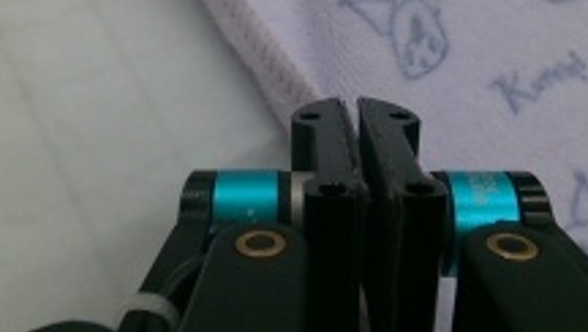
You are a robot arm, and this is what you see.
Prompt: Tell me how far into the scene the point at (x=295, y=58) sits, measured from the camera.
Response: 11.0 centimeters

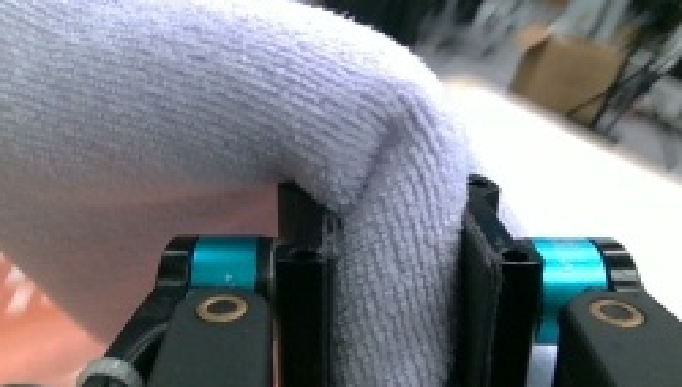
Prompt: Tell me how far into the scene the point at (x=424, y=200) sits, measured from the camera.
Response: 8.6 centimeters

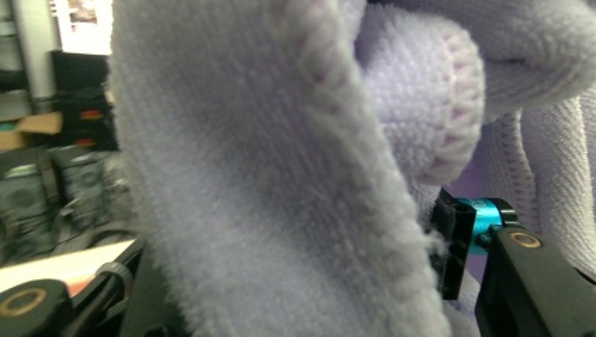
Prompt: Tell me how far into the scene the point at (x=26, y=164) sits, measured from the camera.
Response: 88.0 centimeters

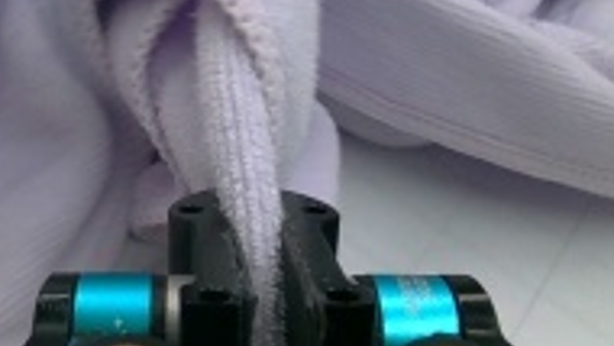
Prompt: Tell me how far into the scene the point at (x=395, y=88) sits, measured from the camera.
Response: 17.5 centimeters

